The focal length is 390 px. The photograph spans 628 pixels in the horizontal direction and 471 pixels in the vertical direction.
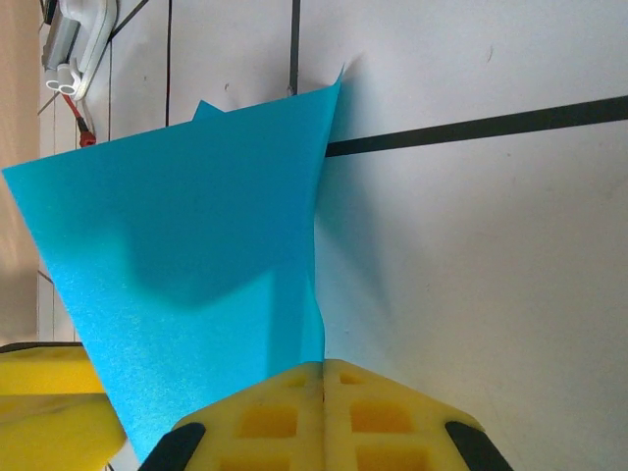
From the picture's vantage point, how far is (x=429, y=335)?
0.09 m

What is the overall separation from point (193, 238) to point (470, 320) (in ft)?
0.23

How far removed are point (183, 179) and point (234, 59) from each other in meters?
0.07

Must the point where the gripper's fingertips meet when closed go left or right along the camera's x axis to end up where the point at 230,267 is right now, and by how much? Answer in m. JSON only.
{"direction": "left", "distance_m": 0.025}

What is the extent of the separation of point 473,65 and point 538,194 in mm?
31

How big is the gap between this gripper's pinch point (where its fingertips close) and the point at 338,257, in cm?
3.4

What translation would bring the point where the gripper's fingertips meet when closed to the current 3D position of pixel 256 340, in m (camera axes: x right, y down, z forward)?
(-0.018, -0.006, 0.018)

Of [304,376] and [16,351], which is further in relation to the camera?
[16,351]

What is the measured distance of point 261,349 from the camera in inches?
4.39

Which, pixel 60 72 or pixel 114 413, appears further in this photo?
pixel 60 72

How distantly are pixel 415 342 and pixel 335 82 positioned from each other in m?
0.07

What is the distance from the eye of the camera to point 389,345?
0.10 metres

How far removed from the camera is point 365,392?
7.3cm

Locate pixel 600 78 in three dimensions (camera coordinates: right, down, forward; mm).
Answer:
(49, -28, 65)

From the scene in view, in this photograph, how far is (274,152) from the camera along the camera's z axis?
10.3 centimetres

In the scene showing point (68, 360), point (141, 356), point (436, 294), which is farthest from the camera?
point (68, 360)

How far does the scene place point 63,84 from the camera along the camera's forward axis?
0.30m

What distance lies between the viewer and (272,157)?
0.339ft

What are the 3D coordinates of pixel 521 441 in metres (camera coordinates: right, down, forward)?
(0.041, 0.039, 0.075)

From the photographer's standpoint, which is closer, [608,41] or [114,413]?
[608,41]

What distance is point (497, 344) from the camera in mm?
78

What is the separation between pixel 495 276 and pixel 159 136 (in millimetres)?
83

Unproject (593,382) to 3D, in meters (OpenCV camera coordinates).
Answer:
(0.048, 0.025, 0.066)

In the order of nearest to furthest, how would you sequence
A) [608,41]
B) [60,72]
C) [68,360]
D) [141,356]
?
[608,41] < [141,356] < [68,360] < [60,72]

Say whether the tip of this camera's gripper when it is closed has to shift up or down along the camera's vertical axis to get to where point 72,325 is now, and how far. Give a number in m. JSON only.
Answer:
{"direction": "down", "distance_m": 0.045}

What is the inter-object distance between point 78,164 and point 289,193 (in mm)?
52

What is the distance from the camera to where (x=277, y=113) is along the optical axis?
4.01 inches
